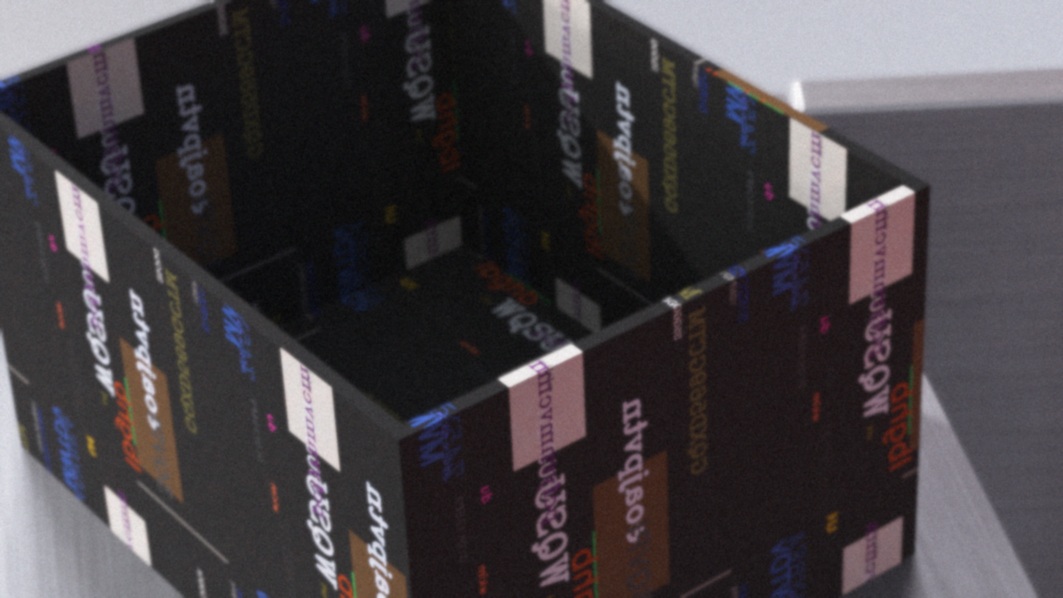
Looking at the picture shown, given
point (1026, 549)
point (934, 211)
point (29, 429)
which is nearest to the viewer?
point (29, 429)

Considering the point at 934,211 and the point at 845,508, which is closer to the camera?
the point at 845,508

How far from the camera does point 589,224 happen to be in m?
0.537

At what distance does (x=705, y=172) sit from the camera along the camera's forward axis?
0.500m

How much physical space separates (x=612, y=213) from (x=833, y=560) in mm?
84

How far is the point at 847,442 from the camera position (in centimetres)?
47.1

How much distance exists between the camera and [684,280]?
1.700ft

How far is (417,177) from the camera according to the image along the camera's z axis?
563 mm

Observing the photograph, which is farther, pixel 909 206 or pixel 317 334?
pixel 317 334

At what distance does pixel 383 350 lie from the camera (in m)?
0.549

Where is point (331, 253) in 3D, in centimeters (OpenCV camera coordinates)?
(-3.9, -0.9, 55.7)

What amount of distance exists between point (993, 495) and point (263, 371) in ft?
0.958

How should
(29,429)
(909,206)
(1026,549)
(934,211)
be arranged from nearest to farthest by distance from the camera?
(909,206) < (29,429) < (934,211) < (1026,549)

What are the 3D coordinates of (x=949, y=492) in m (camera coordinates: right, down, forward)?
(0.074, 0.034, 0.510)

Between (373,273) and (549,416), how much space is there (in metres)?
0.149

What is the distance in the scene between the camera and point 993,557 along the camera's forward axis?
19.49 inches

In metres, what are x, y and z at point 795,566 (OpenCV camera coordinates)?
(0.043, 0.044, 0.476)

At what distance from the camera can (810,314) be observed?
45.0 cm

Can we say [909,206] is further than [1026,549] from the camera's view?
No

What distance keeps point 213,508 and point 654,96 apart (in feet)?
0.349

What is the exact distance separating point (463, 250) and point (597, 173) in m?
0.056

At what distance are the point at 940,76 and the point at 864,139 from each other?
0.075ft

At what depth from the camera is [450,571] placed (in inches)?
16.69
